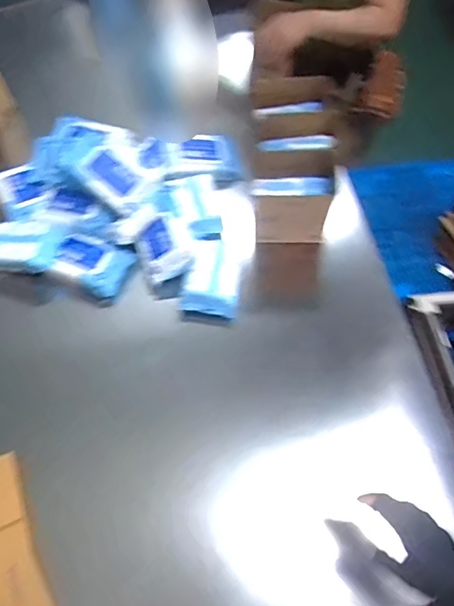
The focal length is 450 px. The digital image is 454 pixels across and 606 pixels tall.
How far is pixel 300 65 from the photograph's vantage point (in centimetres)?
142.5

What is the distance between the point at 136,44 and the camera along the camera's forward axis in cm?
201.8

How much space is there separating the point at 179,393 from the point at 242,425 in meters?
0.137

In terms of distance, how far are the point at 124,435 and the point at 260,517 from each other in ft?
0.991

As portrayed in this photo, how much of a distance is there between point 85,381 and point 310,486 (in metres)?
0.476

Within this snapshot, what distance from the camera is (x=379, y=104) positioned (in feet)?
5.863

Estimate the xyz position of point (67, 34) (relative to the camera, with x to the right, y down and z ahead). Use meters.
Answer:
(-0.743, -1.248, 2.075)

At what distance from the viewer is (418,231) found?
1446 millimetres

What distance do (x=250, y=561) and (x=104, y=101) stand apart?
2.186 metres

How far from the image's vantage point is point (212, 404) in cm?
85.4

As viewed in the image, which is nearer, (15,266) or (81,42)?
(15,266)

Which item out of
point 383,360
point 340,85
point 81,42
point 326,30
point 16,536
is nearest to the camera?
point 16,536

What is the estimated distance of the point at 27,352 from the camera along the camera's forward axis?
2.939 ft

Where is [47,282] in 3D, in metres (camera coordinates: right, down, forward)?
(-0.367, -0.042, 0.913)

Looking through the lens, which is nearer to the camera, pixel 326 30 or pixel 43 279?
pixel 43 279

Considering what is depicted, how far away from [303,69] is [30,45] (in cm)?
139.7

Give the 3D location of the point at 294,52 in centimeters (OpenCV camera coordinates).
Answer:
(19.8, -73.9, 131.8)

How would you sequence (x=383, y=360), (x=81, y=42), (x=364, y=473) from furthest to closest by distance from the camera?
(x=81, y=42) > (x=383, y=360) > (x=364, y=473)

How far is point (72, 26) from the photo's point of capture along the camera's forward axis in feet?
6.727

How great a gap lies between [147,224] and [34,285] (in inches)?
10.32

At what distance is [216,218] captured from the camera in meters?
0.971

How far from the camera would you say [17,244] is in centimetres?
92.6

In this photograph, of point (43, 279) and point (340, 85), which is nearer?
point (43, 279)
